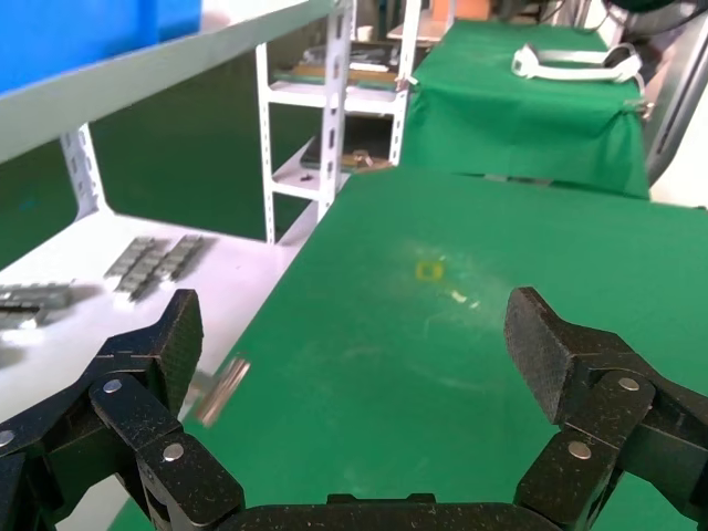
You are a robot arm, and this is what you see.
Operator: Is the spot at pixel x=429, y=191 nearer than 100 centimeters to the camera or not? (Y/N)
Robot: Y
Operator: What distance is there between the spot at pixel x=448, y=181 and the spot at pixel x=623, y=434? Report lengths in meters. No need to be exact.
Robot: 0.70 meters
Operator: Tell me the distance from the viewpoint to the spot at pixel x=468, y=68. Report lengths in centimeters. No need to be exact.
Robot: 141 centimeters
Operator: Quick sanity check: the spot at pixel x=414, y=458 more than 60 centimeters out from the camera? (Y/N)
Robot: N
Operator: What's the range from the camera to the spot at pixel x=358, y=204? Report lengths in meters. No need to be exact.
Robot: 0.68 meters
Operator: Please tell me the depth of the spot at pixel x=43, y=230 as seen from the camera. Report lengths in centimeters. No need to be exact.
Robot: 193 centimeters
